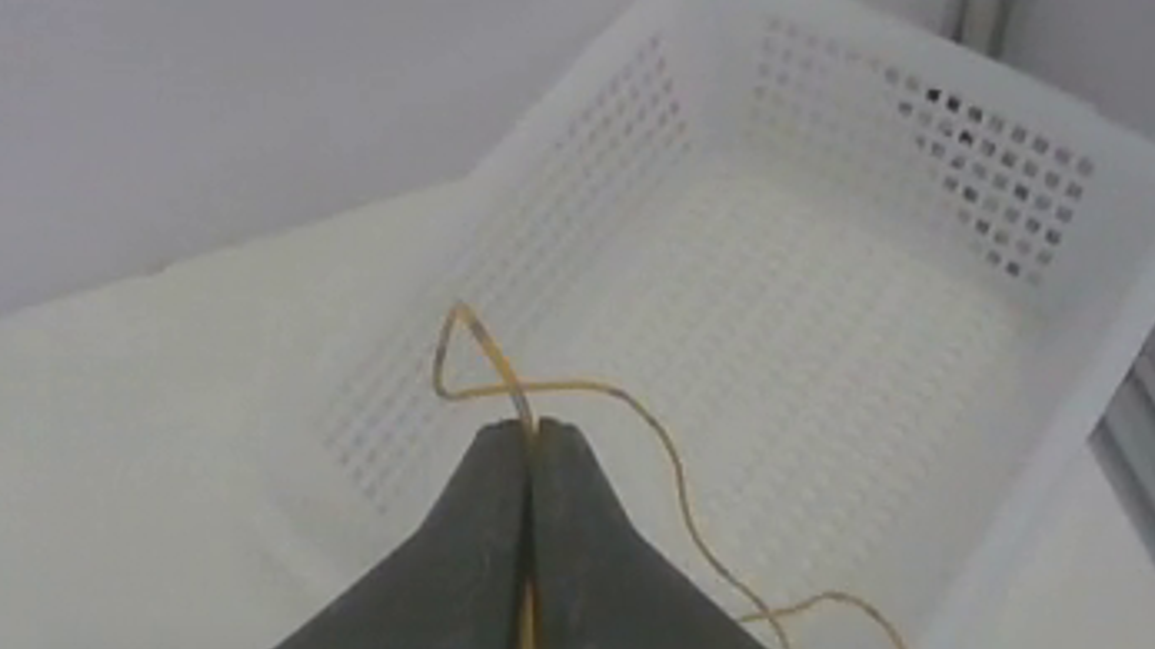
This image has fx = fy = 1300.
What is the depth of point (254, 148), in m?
0.646
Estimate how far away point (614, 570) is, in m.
0.100
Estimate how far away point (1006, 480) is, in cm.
50.4
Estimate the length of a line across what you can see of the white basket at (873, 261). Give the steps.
Real size ≈ 26.3 cm
Opposite edges: (467, 205), (1021, 537)
Size in pixels = √((1021 − 467)² + (537 − 205)²) = 646 px
